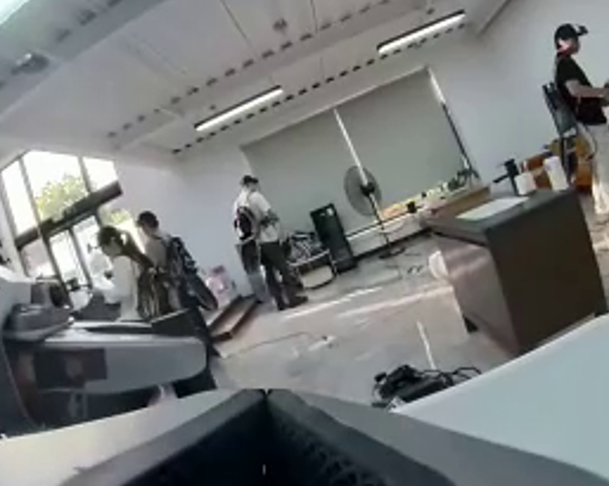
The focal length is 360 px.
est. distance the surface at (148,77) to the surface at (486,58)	4.4 m
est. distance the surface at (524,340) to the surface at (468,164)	3.8 m
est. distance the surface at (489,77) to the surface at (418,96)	1.0 m
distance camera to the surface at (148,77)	3.2 m
